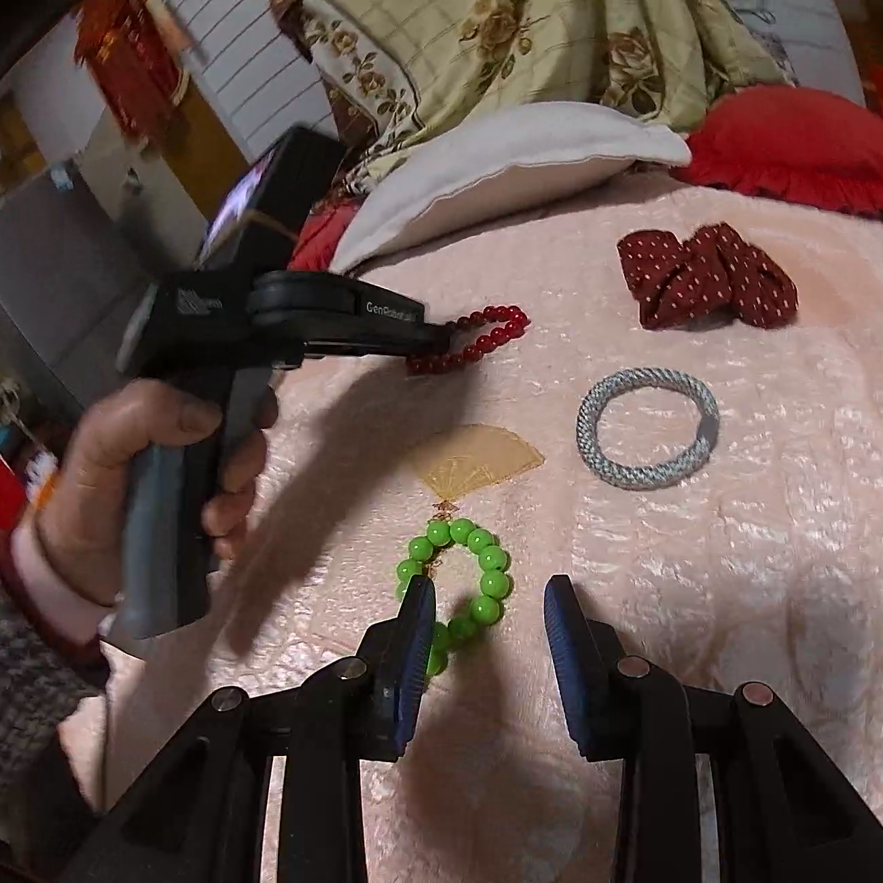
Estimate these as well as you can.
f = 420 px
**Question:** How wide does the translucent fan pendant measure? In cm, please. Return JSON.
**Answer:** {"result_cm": 4.8}

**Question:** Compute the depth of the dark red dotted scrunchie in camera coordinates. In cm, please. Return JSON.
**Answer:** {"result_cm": 16.0}

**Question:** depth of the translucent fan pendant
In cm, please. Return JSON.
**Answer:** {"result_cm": 17.7}

